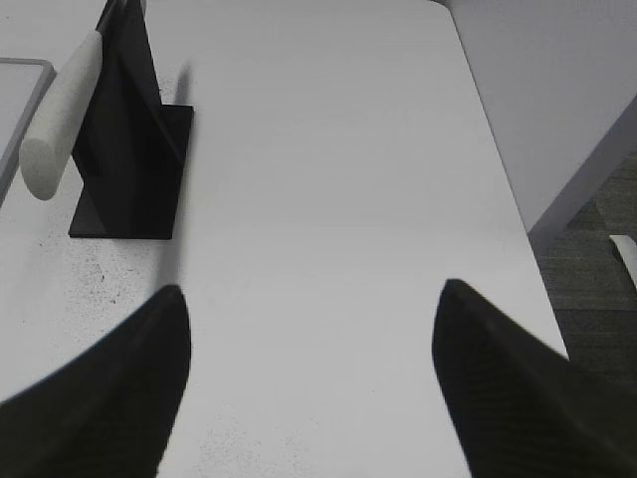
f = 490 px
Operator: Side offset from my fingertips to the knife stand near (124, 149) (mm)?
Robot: 138mm to the left or so.
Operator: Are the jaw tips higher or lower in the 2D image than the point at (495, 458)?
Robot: In the 2D image, the jaw tips appear higher than the point at (495, 458).
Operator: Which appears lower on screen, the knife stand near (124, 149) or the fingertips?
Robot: The fingertips are lower in the 2D image.
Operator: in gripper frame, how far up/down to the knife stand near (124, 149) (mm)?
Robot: Move 31mm down.
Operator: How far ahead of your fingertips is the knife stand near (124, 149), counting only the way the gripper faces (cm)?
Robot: Approx. 26.0cm.
